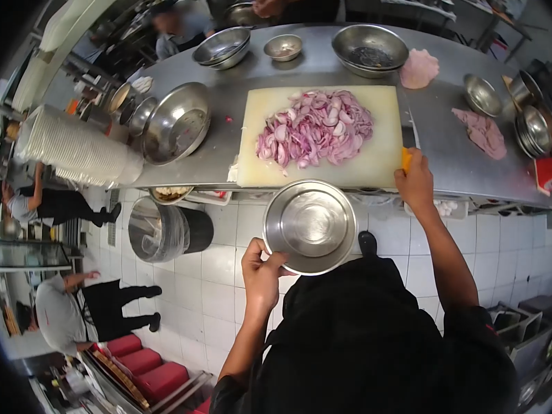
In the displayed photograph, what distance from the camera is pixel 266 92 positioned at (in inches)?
21.83

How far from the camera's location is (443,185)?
0.433m

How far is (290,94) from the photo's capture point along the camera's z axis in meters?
0.541

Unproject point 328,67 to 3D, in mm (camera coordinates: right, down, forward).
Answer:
(157, -449, 558)

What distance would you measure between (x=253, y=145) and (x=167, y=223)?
0.765 m

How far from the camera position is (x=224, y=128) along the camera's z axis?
2.058 feet

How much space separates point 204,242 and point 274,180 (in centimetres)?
124.8

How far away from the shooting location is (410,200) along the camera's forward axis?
1.181 ft

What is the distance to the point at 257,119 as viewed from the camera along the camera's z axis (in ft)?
1.805

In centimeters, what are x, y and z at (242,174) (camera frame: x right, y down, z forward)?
(-8.6, -8.3, 53.6)

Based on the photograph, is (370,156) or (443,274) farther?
(370,156)

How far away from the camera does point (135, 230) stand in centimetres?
114.7

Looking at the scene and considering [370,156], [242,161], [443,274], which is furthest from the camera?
[242,161]

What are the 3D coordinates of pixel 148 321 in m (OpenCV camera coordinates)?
(-1.213, 1.035, 1.486)

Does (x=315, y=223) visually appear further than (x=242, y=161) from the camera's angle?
No

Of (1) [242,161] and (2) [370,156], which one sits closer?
(2) [370,156]

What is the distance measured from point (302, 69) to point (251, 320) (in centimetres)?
70.6

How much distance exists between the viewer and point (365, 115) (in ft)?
1.483

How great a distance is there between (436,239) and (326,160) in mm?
312

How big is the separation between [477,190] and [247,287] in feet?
2.214

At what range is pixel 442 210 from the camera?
927 millimetres

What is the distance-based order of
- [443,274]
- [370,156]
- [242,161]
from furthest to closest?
[242,161]
[370,156]
[443,274]

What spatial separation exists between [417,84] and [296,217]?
1.825ft
